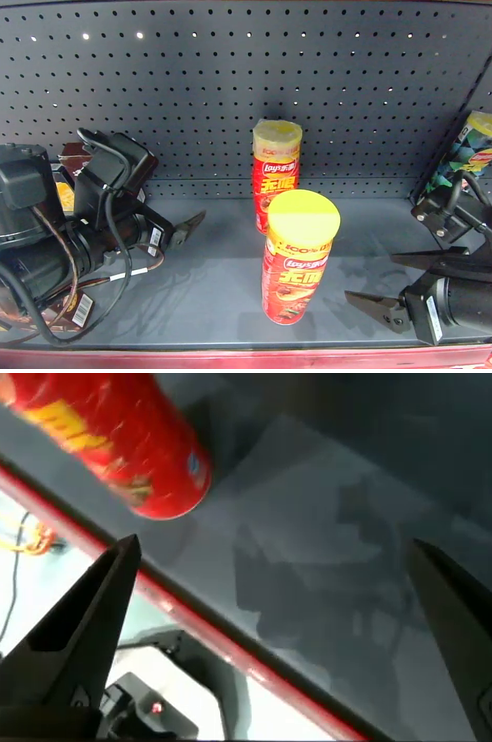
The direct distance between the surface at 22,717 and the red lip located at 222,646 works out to 6.9 inches.
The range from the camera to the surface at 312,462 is 9.6 inches.
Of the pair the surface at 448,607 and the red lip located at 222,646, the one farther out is the red lip located at 222,646.
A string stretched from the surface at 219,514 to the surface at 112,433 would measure 4.4 inches.
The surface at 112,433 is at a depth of 5.6 inches.
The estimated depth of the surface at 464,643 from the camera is 3.5 inches.
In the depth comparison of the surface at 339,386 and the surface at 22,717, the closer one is the surface at 22,717.
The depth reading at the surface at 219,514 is 9.7 inches.
